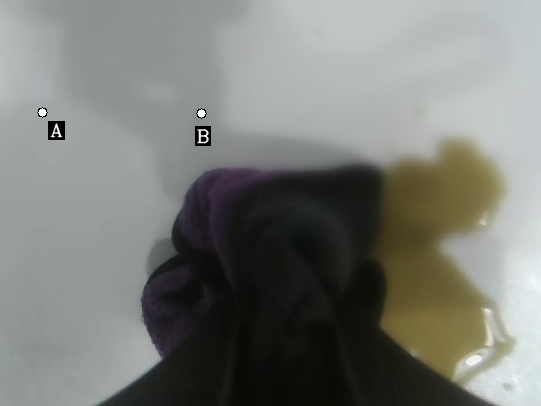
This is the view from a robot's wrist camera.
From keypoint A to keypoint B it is 5 centimetres.
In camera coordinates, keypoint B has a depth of 12 centimetres.
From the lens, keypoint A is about 13 centimetres away.
